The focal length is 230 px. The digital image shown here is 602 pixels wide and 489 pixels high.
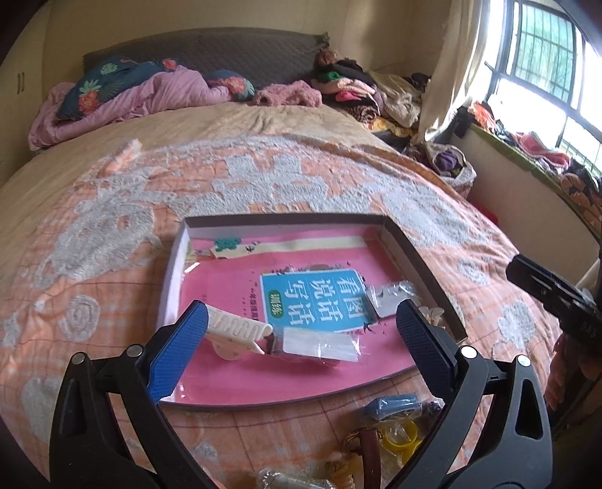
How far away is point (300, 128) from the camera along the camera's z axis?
827 millimetres

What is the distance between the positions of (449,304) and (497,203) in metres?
1.637

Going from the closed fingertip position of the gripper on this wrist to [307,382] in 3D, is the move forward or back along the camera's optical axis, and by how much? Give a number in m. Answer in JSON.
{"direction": "forward", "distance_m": 0.051}

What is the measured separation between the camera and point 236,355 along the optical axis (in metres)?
0.188

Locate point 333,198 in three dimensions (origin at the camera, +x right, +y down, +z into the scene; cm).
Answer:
(6.2, -7.9, 43.4)

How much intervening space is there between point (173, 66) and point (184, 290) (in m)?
1.661

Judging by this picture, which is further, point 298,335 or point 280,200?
point 280,200

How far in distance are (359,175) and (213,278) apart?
0.435m

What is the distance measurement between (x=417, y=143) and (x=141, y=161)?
5.488 feet

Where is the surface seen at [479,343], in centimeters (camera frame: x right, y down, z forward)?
(24.0, 13.9, 21.7)

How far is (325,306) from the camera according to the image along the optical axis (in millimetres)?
246

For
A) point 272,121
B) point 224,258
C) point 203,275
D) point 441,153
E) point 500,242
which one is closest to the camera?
point 203,275

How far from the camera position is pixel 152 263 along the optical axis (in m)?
0.248

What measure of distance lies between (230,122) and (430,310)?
2.913 ft

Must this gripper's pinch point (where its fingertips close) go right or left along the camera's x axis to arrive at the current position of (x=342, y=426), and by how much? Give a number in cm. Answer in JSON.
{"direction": "right", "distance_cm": 3.8}

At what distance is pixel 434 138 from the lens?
4.621 ft

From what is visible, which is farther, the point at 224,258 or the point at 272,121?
the point at 272,121

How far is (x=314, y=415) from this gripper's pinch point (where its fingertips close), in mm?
121

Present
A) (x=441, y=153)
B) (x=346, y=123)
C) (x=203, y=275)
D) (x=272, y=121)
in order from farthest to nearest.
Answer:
1. (x=441, y=153)
2. (x=346, y=123)
3. (x=272, y=121)
4. (x=203, y=275)

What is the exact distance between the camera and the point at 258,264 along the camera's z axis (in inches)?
11.03

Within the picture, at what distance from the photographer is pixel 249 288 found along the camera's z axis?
9.82 inches

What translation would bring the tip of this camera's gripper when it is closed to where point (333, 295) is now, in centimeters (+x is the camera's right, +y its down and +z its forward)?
(3.9, 2.8, 12.8)

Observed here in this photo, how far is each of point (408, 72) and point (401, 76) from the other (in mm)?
84

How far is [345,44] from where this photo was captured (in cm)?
155.8

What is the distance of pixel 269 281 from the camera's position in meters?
0.260

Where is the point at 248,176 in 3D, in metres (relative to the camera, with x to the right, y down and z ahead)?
(-0.106, -0.130, 0.456)

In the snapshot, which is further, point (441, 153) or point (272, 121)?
point (441, 153)
